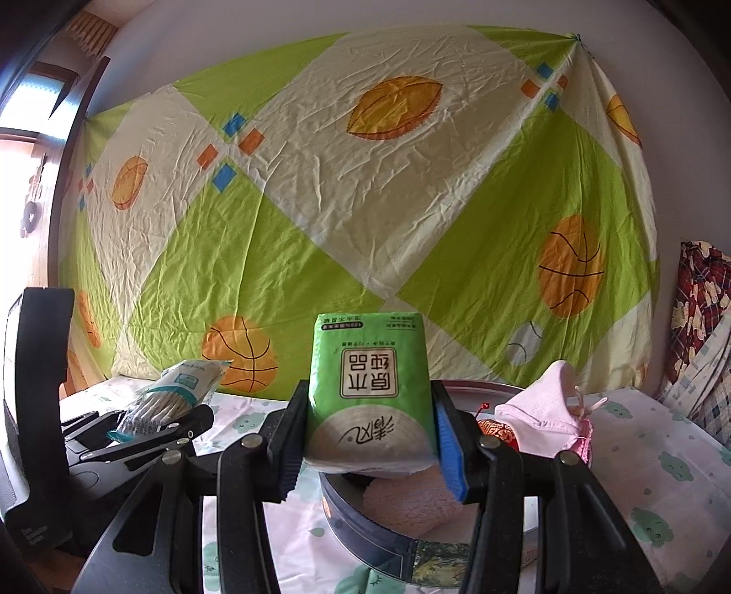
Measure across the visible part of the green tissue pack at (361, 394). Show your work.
Real span ≈ 4.7 cm
Edges: (309, 395), (430, 393)
Apparent span = √((430 − 309)² + (395 − 393)²) = 121 px
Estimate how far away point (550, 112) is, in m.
0.300
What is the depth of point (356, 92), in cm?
33.2
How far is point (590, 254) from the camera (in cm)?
34.5
